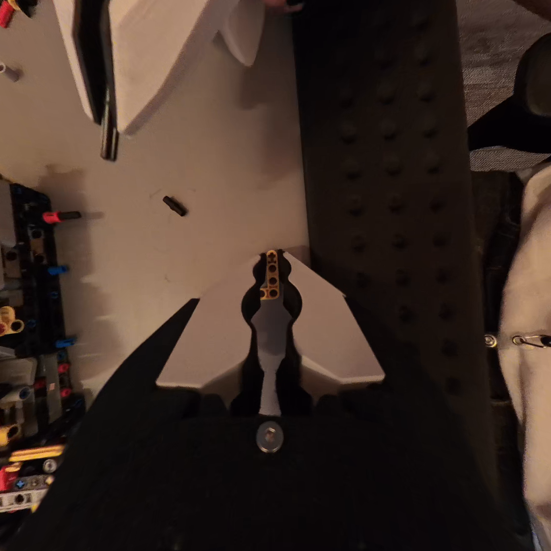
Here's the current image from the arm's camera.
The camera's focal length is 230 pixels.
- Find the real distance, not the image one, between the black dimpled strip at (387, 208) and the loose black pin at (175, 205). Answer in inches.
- 5.2 inches
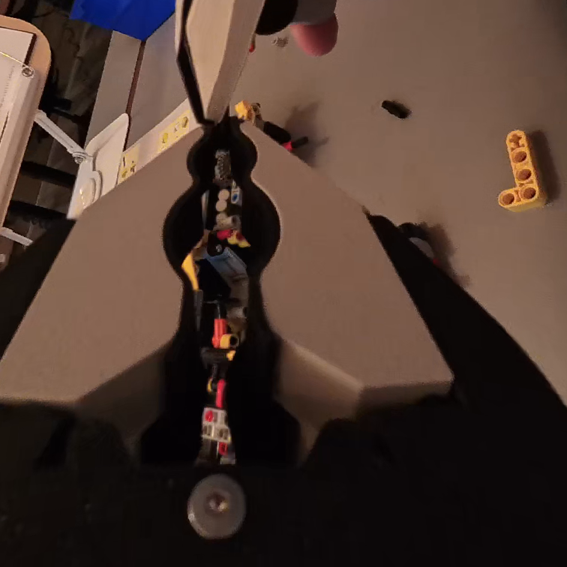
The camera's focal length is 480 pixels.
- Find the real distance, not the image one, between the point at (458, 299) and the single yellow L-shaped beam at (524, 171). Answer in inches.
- 5.5 inches
